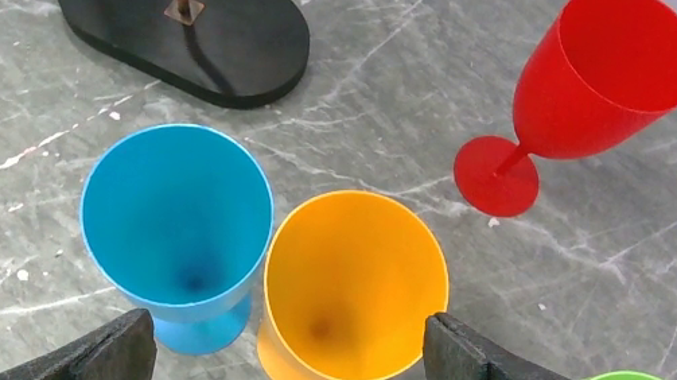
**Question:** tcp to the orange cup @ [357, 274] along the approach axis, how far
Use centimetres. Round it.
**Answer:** 10 cm.

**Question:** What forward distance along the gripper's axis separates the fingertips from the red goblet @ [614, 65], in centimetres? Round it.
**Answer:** 22 cm.

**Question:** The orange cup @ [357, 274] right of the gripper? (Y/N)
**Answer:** Y.

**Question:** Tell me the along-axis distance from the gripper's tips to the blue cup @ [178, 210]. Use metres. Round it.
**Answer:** 0.12 m.

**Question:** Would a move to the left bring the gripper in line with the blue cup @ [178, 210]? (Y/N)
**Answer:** Y.

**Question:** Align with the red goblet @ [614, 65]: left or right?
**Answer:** Right.

